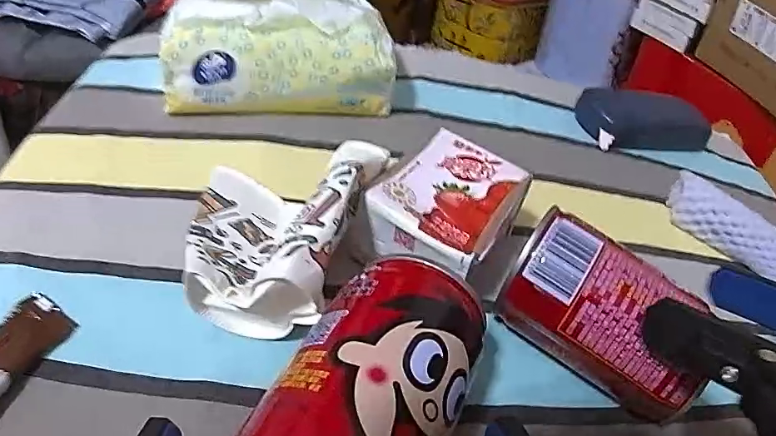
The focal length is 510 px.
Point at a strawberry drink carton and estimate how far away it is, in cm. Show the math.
Location: (447, 206)
Opposite edges: (385, 179), (499, 237)
Apparent size = √((499 − 385)² + (237 − 179)²) = 128 px
True size ≈ 5.0 cm
Distance = focal length × true size / apparent size = 510 × 5.0 / 128 = 19.9 cm
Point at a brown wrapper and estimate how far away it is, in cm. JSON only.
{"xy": [35, 327], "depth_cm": 16.6}
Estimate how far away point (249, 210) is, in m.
0.20
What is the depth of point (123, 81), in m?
0.30
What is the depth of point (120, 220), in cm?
21.4
